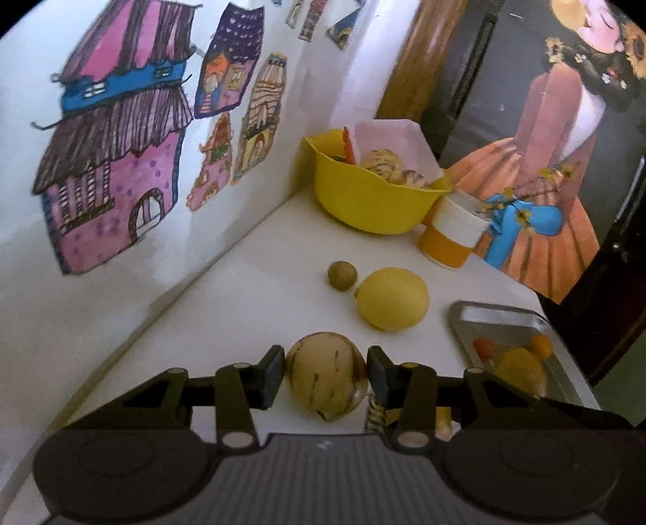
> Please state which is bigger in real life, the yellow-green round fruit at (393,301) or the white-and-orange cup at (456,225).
The white-and-orange cup.
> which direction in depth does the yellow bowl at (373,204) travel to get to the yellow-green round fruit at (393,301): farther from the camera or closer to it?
Closer.
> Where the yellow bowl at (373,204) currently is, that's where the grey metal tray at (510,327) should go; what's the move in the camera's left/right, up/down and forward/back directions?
Left 18.3 cm, then up 15.2 cm, then forward 1.7 cm.
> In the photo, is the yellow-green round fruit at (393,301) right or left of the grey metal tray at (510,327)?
Left.
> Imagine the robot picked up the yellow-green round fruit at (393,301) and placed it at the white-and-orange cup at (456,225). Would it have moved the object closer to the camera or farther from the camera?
Farther.
